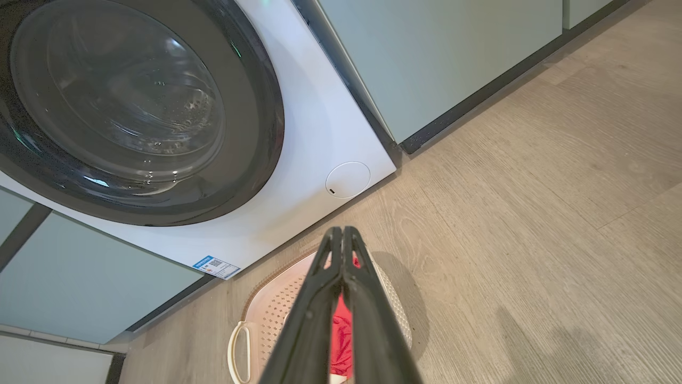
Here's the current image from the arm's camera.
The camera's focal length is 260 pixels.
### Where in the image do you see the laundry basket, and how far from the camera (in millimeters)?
[272, 315], 544 millimeters

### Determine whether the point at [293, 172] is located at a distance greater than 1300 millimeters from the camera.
no

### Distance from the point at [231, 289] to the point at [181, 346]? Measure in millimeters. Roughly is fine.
approximately 234 millimeters

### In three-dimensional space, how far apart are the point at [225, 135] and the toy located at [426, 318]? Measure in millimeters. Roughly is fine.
I don't see any toy in this image.

